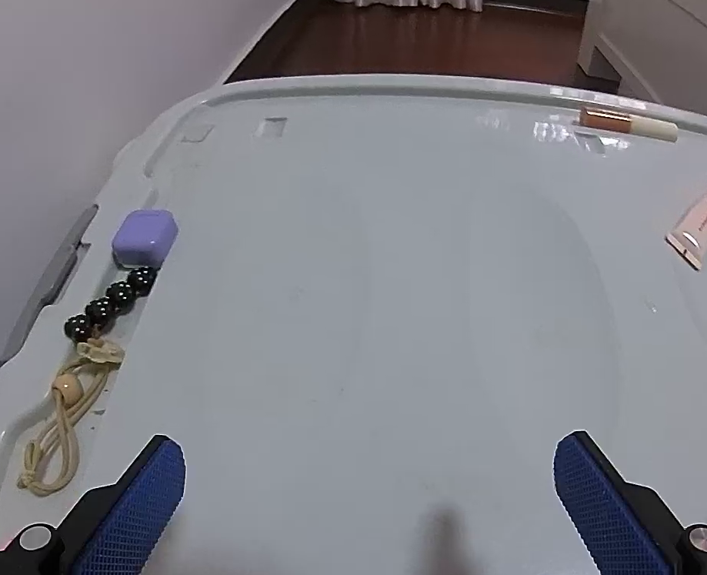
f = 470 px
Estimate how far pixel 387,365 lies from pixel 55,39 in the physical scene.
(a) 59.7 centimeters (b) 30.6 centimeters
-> a
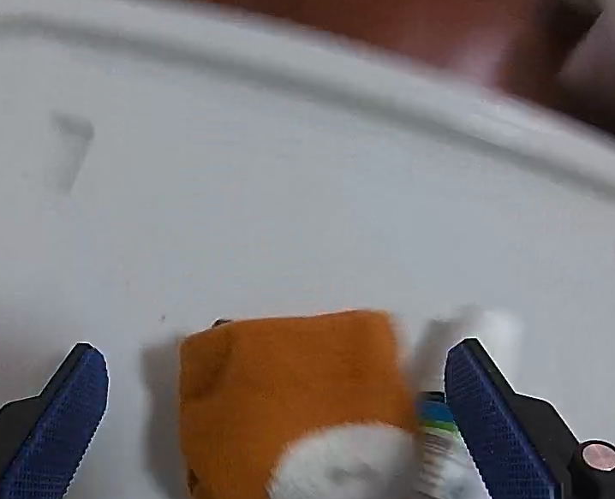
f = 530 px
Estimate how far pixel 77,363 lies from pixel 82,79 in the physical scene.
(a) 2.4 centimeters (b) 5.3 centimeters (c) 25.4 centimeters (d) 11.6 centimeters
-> d
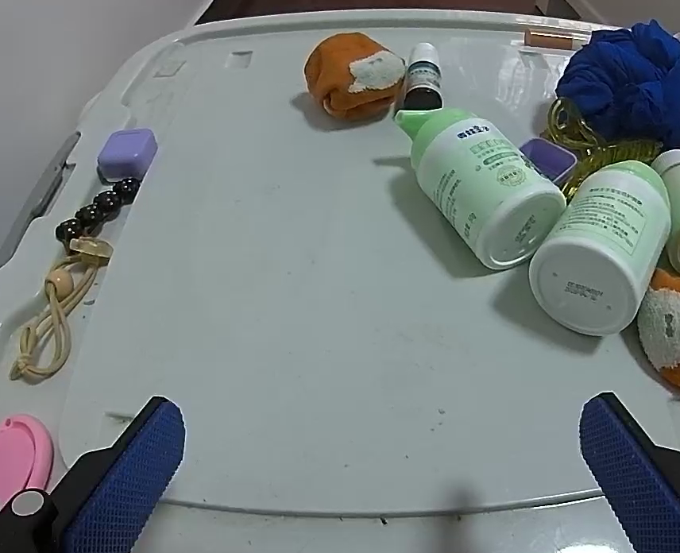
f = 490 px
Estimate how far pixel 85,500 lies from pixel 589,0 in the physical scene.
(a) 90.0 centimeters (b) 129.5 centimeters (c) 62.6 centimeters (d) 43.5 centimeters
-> b
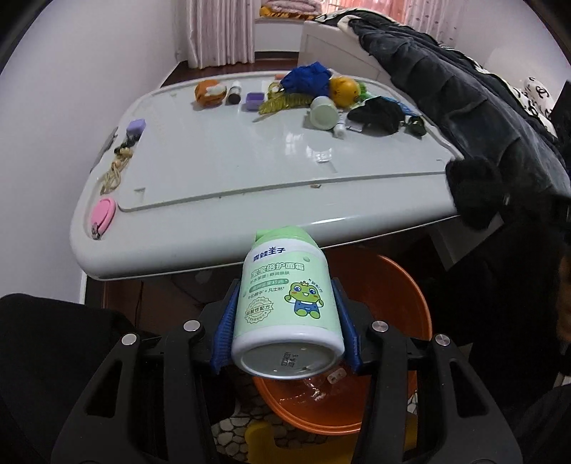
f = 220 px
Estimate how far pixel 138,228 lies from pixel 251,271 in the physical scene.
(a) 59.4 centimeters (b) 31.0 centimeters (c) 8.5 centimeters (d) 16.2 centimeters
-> d
